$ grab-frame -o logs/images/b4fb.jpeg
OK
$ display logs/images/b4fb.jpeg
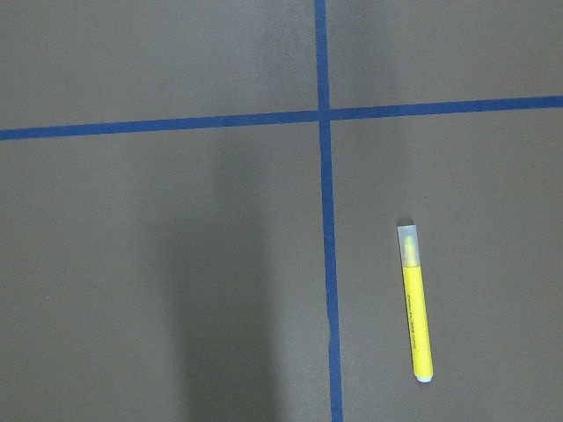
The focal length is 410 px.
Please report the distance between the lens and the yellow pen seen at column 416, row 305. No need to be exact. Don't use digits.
thirty-five centimetres

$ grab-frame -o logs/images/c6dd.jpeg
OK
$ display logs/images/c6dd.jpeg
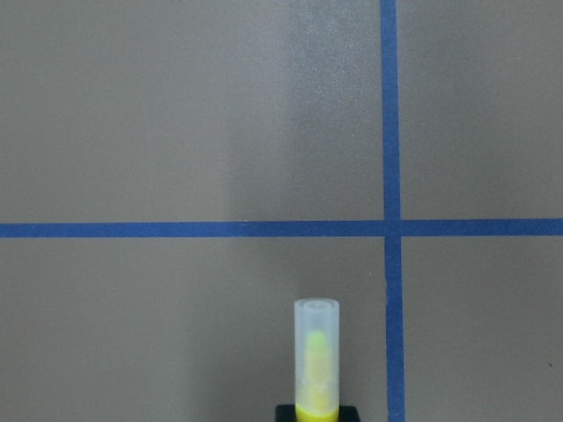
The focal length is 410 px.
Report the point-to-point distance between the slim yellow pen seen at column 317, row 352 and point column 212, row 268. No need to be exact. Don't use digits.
ten centimetres

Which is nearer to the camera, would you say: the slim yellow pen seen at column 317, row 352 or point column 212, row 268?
the slim yellow pen seen at column 317, row 352

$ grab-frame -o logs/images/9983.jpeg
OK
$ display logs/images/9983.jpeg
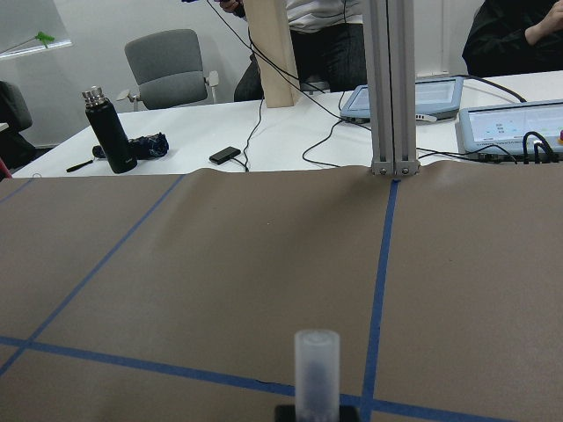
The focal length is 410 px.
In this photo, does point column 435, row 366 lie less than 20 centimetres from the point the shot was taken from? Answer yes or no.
no

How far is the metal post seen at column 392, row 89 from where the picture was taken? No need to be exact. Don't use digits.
fifty-five centimetres

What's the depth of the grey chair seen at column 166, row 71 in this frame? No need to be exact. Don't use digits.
two hundred fifty-three centimetres

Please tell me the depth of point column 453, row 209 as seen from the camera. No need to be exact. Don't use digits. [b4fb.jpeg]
thirty-six centimetres

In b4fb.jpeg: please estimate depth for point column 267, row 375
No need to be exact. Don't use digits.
thirty-seven centimetres

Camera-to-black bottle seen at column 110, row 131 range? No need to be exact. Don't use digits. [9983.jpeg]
one hundred six centimetres

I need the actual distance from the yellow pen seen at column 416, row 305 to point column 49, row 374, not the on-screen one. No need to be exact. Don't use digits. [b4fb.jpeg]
thirty-five centimetres

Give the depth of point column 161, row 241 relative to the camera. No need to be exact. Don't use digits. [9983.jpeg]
sixty-one centimetres

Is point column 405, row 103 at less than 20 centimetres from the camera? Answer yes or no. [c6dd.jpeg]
no

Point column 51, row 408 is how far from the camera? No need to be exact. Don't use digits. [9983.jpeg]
forty centimetres

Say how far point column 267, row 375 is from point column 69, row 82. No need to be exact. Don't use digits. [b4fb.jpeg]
thirty-three centimetres

